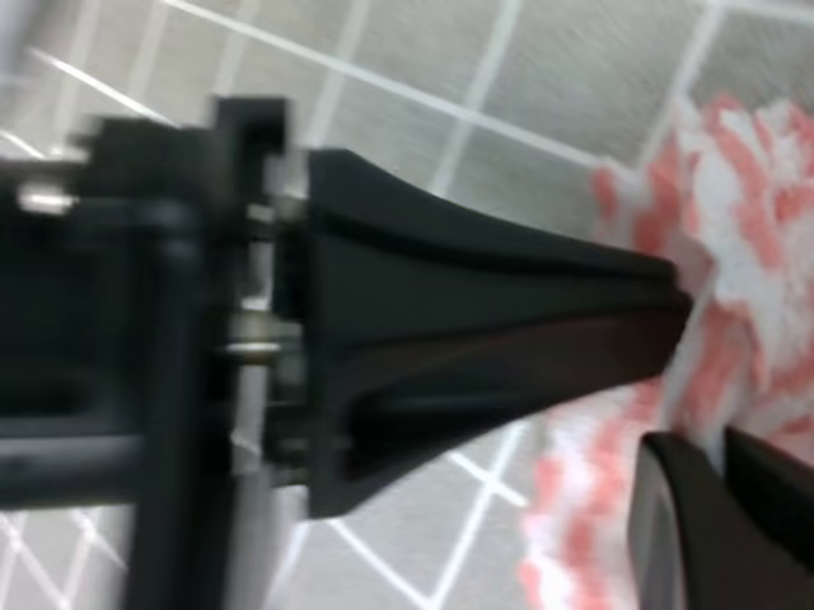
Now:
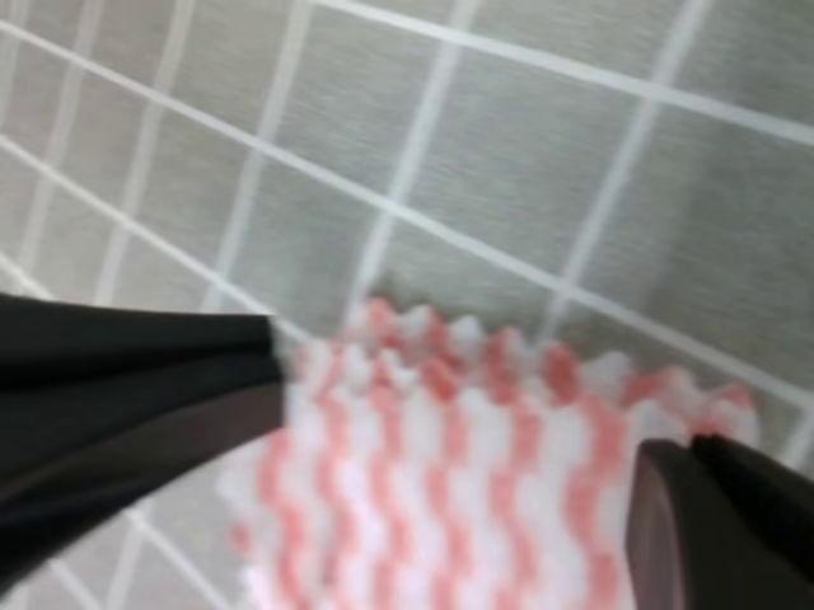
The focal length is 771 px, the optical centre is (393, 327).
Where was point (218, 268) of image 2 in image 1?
[457, 103]
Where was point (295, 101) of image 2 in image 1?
out of view
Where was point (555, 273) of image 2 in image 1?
out of view
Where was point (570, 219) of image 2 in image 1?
out of view
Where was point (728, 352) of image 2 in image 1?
out of view
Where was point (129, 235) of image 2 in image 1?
[335, 85]
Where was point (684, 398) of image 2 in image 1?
out of view
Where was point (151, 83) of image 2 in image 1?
out of view
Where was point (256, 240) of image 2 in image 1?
[514, 63]
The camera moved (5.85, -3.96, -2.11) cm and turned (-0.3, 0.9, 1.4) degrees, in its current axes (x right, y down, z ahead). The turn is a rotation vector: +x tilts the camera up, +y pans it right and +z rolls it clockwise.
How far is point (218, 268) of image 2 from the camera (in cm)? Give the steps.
Same point in image 1: (457, 103)
Lens distortion: small
Corrected for the turn = (457, 103) rotated by (0.3, -0.9, -1.4) degrees = (439, 98)
Shift in x = 439 - 218 = 221 px
Pixels from centre = 439 - 393 = 46 px
Depth = (focal length · move right - pixels from centre · move ahead) / shift = (771 · 5.85 - 46 · (-2.11)) / 221 = (4510.35 - (-97.06)) / 221 = 4607.41 / 221 = 20.8 cm
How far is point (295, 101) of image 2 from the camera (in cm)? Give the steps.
Same point in image 1: out of view, so can't triangulate
Depth by eye ≈ 18.7 cm
